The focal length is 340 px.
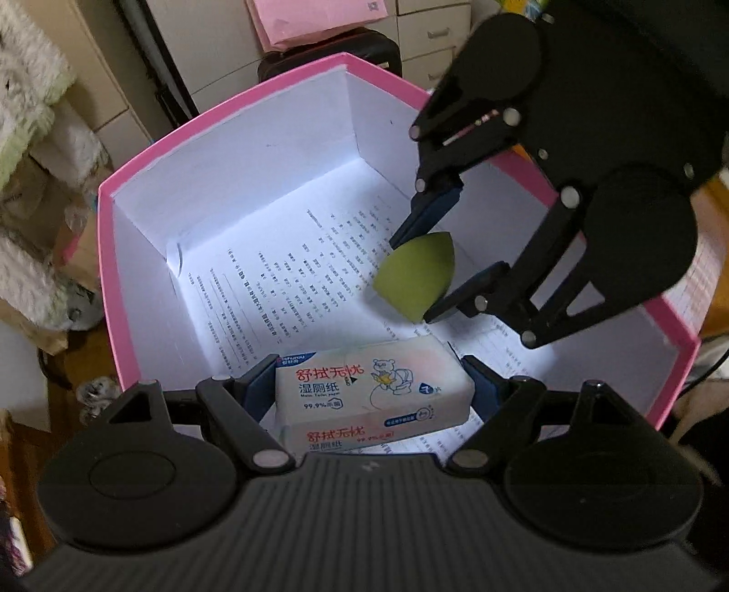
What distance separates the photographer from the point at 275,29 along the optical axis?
610 millimetres

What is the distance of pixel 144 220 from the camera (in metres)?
0.21

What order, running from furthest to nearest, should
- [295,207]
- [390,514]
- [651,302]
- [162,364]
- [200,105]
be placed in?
[200,105] → [295,207] → [162,364] → [651,302] → [390,514]

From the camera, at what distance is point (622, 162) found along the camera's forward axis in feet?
0.26

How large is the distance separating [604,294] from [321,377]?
10.6 cm

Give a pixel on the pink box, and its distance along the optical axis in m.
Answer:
[106, 254], 0.148 m

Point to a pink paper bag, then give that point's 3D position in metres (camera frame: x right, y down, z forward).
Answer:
(318, 20), at (-0.119, -0.627, 0.634)

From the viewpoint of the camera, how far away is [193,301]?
246 millimetres

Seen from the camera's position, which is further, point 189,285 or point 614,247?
point 189,285

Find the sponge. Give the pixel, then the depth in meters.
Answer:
[417,275], 0.178 meters

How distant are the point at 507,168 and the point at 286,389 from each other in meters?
0.15

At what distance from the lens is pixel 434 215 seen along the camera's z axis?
17.4cm

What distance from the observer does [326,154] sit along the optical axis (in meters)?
0.28

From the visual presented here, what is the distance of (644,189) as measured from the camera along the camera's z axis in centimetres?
7.3

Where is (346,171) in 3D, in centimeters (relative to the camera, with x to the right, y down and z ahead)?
(-1.9, -9.9, 29.7)

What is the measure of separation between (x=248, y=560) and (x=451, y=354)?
12.0 cm

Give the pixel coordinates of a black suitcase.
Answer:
(342,46)

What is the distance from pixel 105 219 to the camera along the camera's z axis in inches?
6.43

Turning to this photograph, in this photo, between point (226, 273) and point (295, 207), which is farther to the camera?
point (295, 207)

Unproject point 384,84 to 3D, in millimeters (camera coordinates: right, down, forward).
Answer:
(11, -132, 202)

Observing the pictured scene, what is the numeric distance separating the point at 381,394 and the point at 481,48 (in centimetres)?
14.4
